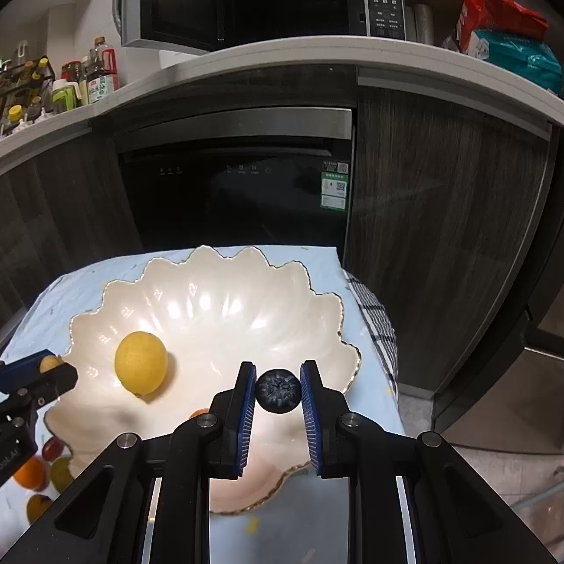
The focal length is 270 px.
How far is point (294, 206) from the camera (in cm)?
45.7
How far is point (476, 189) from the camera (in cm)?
29.3
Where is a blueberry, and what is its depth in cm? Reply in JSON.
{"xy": [278, 389], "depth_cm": 10.6}
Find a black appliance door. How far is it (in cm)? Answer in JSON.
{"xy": [230, 195], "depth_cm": 49.7}
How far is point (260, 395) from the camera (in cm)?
10.5
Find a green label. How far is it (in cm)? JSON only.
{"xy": [334, 188], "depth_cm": 40.1}
